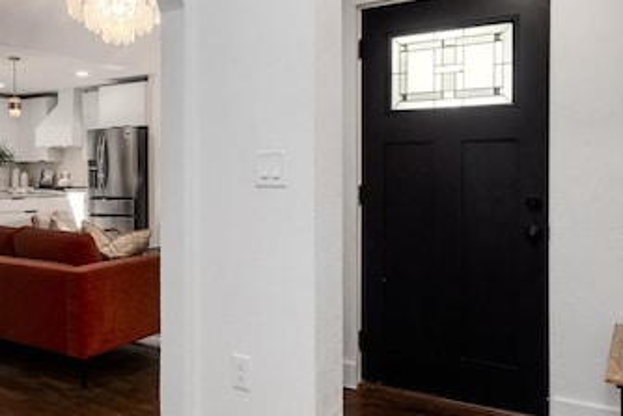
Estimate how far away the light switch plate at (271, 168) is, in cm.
228.5
